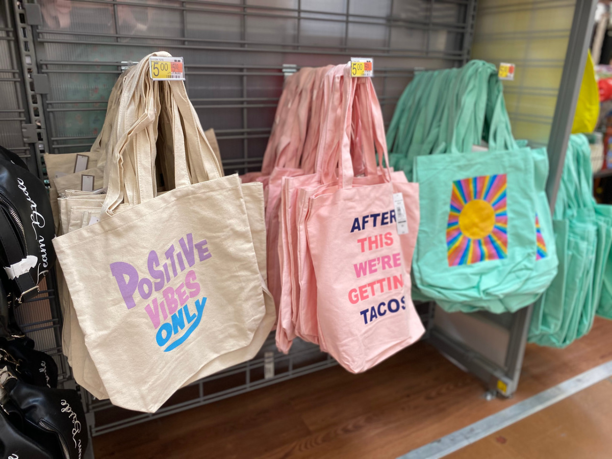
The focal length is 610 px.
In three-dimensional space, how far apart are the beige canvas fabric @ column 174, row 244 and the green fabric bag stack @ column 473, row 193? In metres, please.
0.733 metres.
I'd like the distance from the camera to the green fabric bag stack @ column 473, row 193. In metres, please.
1.460 metres.
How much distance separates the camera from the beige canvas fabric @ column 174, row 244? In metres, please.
1.121 metres.
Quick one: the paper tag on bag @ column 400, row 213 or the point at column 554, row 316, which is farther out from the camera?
The point at column 554, row 316.
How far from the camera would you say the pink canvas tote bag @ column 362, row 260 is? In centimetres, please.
125.8 centimetres.
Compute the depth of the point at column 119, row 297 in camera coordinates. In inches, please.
42.1 inches.
